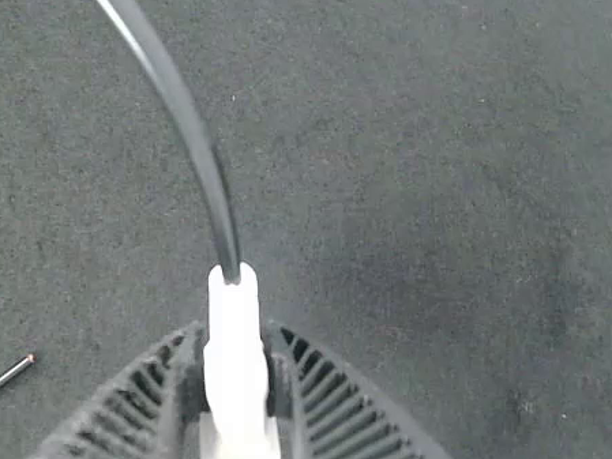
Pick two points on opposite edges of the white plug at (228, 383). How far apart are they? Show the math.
Physical span ≈ 1.2 cm
Edges: (205, 385), (267, 382)
Span in the image = sqrt((267 - 205)^2 + (385 - 382)^2) = 62 px
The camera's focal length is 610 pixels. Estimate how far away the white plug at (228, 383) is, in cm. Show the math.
Distance from the camera = focal length * physical span / span in the image = 610 * 1.2 / 62 = 11.8 cm
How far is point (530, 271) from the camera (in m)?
0.229
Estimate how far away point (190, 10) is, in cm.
24.1
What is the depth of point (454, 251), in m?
0.228
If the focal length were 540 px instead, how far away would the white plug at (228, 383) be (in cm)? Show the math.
Distance from the camera = focal length * physical span / span in the image = 540 * 1.2 / 62 = 10.5 cm
